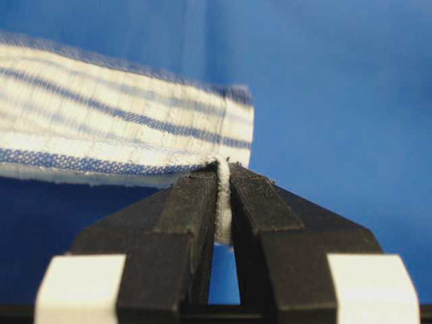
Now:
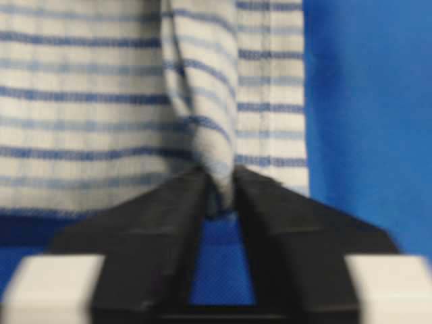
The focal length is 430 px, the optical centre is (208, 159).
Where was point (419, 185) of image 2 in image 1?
out of view
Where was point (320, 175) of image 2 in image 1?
out of view
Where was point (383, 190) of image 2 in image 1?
out of view
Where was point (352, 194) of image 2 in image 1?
out of view
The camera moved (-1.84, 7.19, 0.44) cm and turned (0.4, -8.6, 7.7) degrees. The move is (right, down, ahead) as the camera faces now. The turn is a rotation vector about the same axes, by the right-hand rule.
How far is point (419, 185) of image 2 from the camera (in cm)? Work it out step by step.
In image 1: out of view, so can't triangulate
Depth by eye ~ 19.2 cm
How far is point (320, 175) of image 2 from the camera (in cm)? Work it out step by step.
In image 1: out of view, so can't triangulate
Depth by eye ~ 18.7 cm
